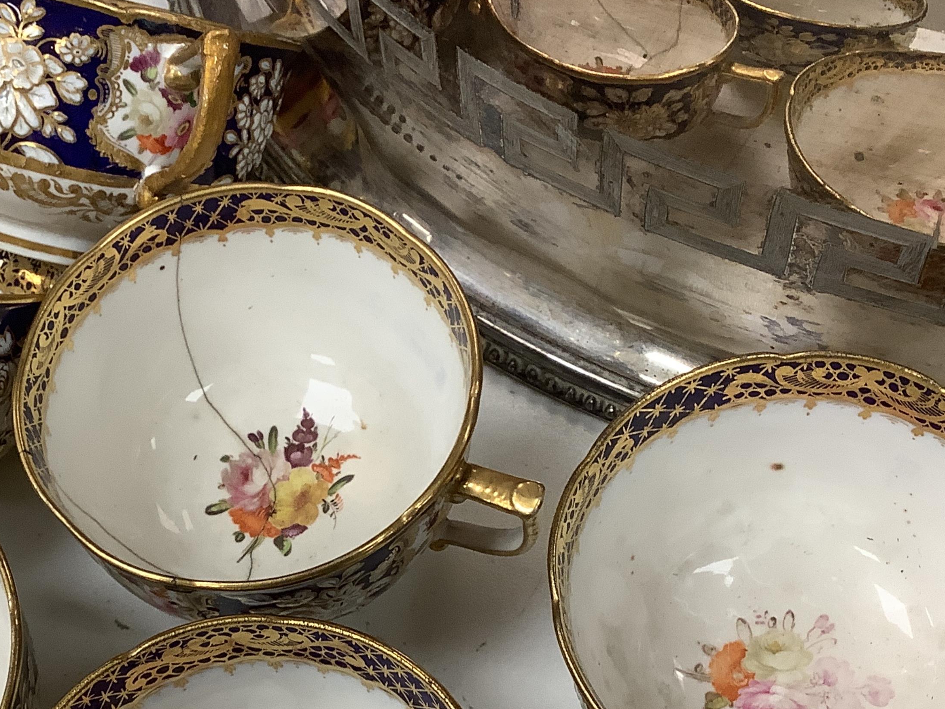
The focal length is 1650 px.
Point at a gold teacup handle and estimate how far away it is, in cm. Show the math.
Location: (207, 114)
Edges: (164, 200), (226, 29)
Span in pixels = sqrt((226 - 164)^2 + (200 - 29)^2) = 182 px
Actual span ≈ 3.5 cm
Distance = focal length * actual span / span in pixels = 1650 * 3.5 / 182 = 31.7 cm
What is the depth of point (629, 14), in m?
0.301
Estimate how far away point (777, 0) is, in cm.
28.6
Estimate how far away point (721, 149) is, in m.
0.301
